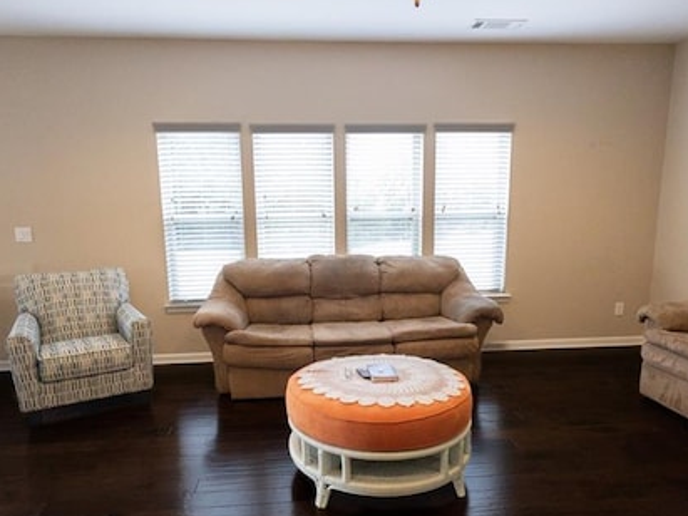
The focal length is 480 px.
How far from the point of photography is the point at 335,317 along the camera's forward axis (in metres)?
3.98

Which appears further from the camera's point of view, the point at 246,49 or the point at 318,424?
the point at 246,49

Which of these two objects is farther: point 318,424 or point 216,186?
point 216,186

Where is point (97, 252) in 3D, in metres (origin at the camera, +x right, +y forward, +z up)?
(-2.15, 4.15, 0.04)

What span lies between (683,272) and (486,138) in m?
2.11

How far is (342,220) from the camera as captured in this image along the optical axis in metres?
4.37

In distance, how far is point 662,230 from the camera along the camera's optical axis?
458 centimetres

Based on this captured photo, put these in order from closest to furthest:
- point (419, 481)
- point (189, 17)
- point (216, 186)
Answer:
point (419, 481)
point (189, 17)
point (216, 186)

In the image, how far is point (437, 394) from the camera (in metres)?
2.31

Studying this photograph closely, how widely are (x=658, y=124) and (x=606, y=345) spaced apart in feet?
6.82

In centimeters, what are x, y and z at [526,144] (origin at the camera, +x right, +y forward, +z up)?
(163, 444, 99)

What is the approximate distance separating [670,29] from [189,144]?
4.00 metres

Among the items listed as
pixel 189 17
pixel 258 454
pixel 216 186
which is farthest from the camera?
pixel 216 186

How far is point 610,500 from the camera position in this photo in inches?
89.9

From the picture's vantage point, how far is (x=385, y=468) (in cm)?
226

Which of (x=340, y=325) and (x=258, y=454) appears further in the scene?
(x=340, y=325)

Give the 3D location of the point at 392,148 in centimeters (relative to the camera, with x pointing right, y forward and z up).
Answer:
(43, 439, 96)

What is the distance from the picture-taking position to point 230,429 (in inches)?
119

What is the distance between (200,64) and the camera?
408cm

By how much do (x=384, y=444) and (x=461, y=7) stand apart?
2.95 m

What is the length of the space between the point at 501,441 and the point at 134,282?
3.25 meters

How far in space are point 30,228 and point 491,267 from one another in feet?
13.5

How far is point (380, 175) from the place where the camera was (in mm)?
4395
